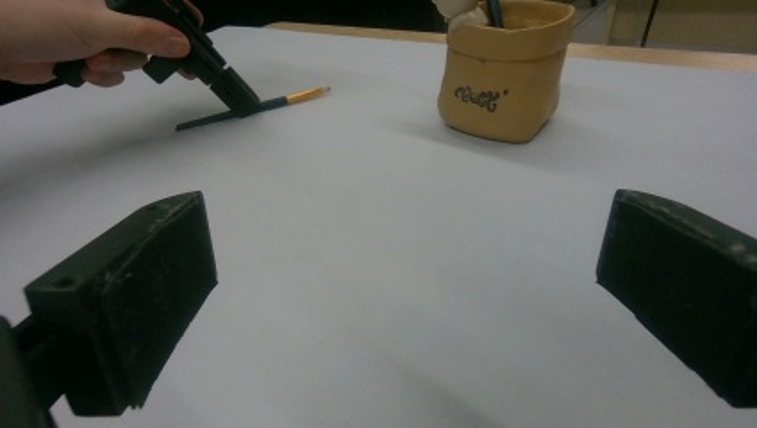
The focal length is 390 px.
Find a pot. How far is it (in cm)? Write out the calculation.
Position in the image: (504, 74)
Edge pixels: (447, 58), (560, 77)
Span in the image = √((560 − 447)² + (77 − 58)²) = 115 px
Real span ≈ 7.4 cm
Distance = focal length × real span / span in the image = 390 × 7.4 / 115 = 25.1 cm
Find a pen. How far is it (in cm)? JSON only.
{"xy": [288, 98], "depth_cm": 37.6}
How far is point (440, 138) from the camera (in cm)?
29.0
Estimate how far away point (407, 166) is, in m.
0.27
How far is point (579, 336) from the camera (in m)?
0.15
